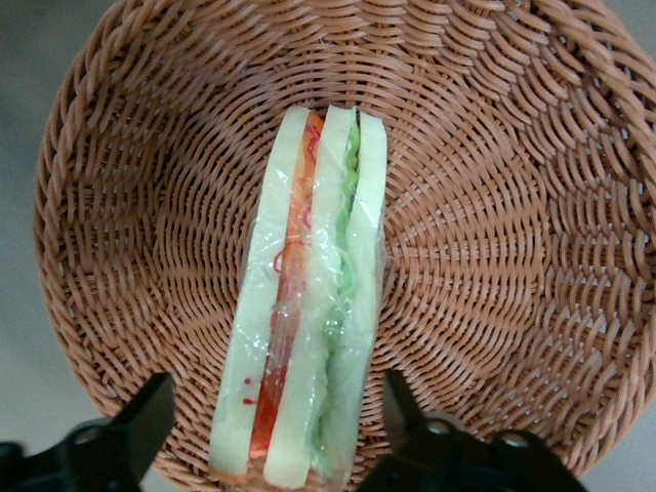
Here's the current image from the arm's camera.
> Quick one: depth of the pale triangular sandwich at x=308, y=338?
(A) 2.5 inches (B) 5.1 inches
B
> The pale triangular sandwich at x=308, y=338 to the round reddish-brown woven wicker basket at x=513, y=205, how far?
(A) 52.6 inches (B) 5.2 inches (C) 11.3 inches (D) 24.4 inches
B
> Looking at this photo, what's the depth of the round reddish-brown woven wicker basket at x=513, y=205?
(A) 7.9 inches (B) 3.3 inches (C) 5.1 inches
A
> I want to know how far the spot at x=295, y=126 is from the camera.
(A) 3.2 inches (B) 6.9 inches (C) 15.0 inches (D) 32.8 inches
B
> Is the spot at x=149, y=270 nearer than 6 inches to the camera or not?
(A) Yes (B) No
B
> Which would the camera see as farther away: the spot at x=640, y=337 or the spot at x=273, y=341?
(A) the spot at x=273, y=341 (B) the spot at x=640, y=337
B
